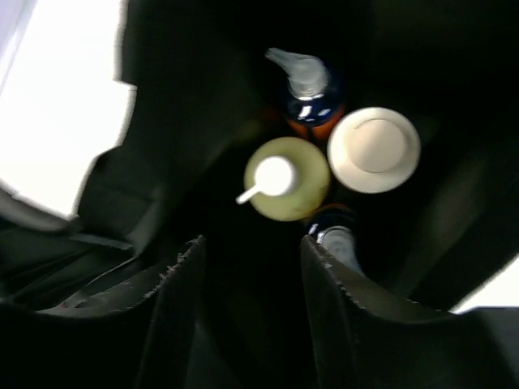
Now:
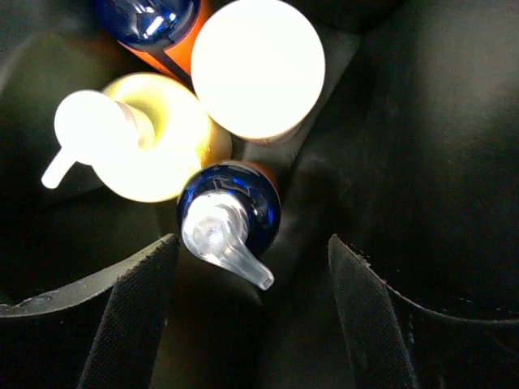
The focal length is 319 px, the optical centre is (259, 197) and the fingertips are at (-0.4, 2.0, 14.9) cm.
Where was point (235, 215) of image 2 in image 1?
[352, 240]
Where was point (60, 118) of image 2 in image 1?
[261, 169]
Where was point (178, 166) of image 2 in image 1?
[307, 201]
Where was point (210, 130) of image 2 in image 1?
[329, 180]
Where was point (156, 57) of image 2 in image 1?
[306, 130]
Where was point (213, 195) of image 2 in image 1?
[338, 227]
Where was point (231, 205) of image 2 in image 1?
[349, 237]
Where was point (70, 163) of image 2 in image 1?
[255, 192]
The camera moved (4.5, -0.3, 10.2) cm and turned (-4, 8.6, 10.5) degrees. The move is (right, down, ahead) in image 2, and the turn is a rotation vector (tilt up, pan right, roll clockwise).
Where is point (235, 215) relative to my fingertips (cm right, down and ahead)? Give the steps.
Match in image 1: (352, 240)
Lens distortion: small
With the camera's turn undone = (352, 240) rotated by (4, -8.6, -10.5) degrees = (306, 204)
Parallax in x = 306 − 235 = 71 px
Pixels from centre = 306 − 259 = 47 px
Depth = (focal length × move right − pixels from centre × move ahead) ÷ parallax = (319 × 4.5 − 47 × 10.2) ÷ 71 = (1435.5 − 479.4) ÷ 71 = 956.1 ÷ 71 = 13.5 cm
Right of the camera = (x − centre x) × depth ÷ focal length = (235 − 259) × 13.5 ÷ 319 = -1.0 cm
Down from the camera = (y − centre y) × depth ÷ focal length = (215 − 197) × 13.5 ÷ 319 = 0.8 cm
From the fingertips = (right, down, depth) − fingertips = (-1.0, 0.8, 13.5) − (-0.4, 2.0, 14.9) = (-0.6, -1.2, -1.4) cm
Would closing now pinch that exact spot? no
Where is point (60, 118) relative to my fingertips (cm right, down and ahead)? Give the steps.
Match in image 1: (261, 169)
Lens distortion: small
With the camera's turn undone = (261, 169) rotated by (4, -8.6, -10.5) degrees = (206, 151)
Parallax in x = 206 − 60 = 146 px
Pixels from centre = 206 − 259 = -53 px
Depth = (focal length × move right − pixels from centre × move ahead) ÷ parallax = (319 × 4.5 − (-53) × 10.2) ÷ 146 = (1435.5 − (-540.6)) ÷ 146 = 1976.1 ÷ 146 = 13.5 cm
Right of the camera = (x − centre x) × depth ÷ focal length = (60 − 259) × 13.5 ÷ 319 = -8.4 cm
Down from the camera = (y − centre y) × depth ÷ focal length = (118 − 197) × 13.5 ÷ 319 = -3.3 cm
From the fingertips = (right, down, depth) − fingertips = (-8.4, -3.3, 13.5) − (-0.4, 2.0, 14.9) = (-8.0, -5.3, -1.4) cm
Would closing now pinch that exact spot? no
